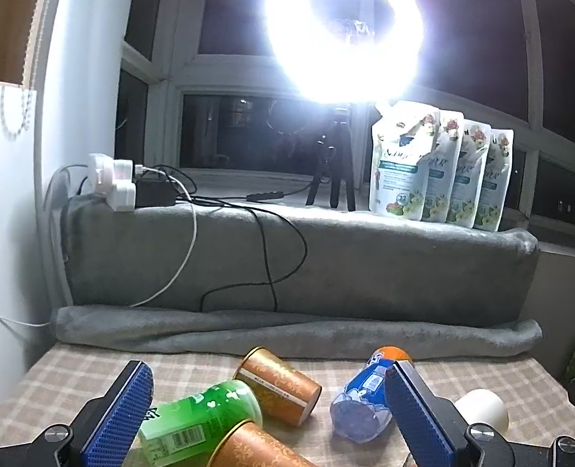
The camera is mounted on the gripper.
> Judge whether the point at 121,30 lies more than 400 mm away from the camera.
yes
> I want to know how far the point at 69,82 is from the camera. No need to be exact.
It's roughly 464 mm from the lens.
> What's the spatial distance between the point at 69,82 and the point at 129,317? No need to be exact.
About 429 mm.
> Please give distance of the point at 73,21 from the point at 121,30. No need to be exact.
Roughly 234 mm.
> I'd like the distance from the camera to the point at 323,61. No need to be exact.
I'd say 510 mm.
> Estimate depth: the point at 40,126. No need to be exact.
About 404 mm from the camera.
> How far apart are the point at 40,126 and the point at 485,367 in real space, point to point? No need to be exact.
That's roughly 813 mm.
